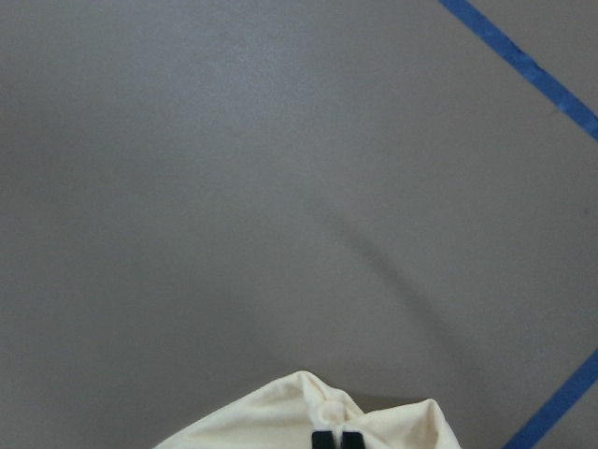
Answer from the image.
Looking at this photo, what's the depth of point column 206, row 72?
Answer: I'd say 0.232 m.
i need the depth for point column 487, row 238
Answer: Its depth is about 0.215 m.
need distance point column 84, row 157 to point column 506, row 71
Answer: Somewhere around 0.226 m.
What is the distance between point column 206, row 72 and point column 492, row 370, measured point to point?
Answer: 0.211 m
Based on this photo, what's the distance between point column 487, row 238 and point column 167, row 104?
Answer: Around 0.180 m, point to point.
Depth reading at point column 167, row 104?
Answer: I'd estimate 0.232 m.
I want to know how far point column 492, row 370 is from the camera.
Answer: Roughly 0.209 m.
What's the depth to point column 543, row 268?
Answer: Estimated at 0.212 m.
